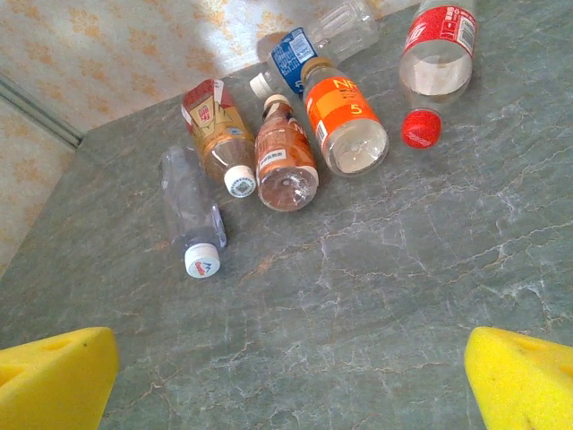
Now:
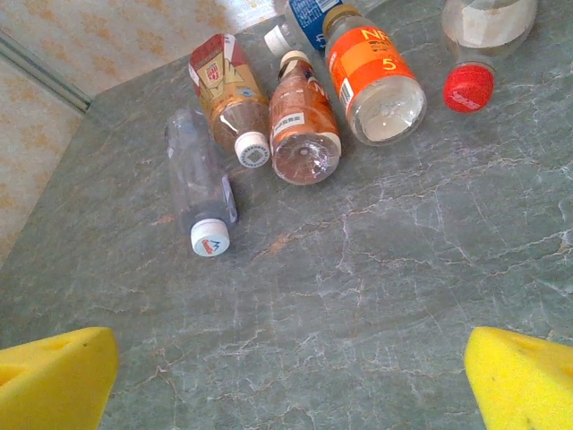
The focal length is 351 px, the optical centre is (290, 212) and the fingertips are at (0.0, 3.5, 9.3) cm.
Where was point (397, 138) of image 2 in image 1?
[366, 170]
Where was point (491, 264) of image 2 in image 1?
[445, 274]
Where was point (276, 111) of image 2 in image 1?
[261, 148]
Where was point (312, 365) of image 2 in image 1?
[296, 370]
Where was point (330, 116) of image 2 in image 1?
[309, 152]
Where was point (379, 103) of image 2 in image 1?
[349, 141]
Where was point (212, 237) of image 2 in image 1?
[204, 260]
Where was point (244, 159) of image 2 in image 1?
[233, 189]
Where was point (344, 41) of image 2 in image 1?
[318, 89]
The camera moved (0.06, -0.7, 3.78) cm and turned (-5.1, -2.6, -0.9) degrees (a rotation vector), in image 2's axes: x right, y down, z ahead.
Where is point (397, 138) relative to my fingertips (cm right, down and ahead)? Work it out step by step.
In image 1: (366, 170)
Lens distortion: small
Corrected for the turn = (366, 170) rotated by (5.1, 2.6, 0.9) degrees = (385, 139)
Disparity in x = 385 - 397 = -12 px
Pixels from centre = 385 - 290 = 95 px
Depth = (focal length * move right - pixels from centre * move ahead) / disparity = (351 * 0.06 - 95 * 3.78) / (-12) = (21.06 - 359.1) / (-12) = -338.04 / (-12) = 28.2 cm
Right of the camera = (x - centre x) * depth / focal length = (397 - 290) * 28.2 / 351 = 8.6 cm
Down from the camera = (y - centre y) * depth / focal length = (138 - 212) * 28.2 / 351 = -5.9 cm
From the fingertips = (right, down, depth) - fingertips = (8.6, -5.9, 28.2) - (0.0, 3.5, 9.3) = (8.6, -9.4, 18.9) cm
Between the fingers? no
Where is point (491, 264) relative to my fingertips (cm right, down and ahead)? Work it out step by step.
In image 1: (445, 274)
Lens distortion: small
Corrected for the turn = (445, 274) rotated by (5.1, 2.6, 0.9) degrees = (462, 246)
Disparity in x = 462 - 491 = -29 px
Pixels from centre = 462 - 290 = 172 px
Depth = (focal length * move right - pixels from centre * move ahead) / disparity = (351 * 0.06 - 172 * 3.78) / (-29) = (21.06 - 650.16) / (-29) = -629.1 / (-29) = 21.7 cm
Right of the camera: about 12.6 cm
Down from the camera: about 3.3 cm
From the fingertips = (right, down, depth) - fingertips = (12.6, 3.3, 21.7) - (0.0, 3.5, 9.3) = (12.6, -0.2, 12.4) cm
Between the fingers? no
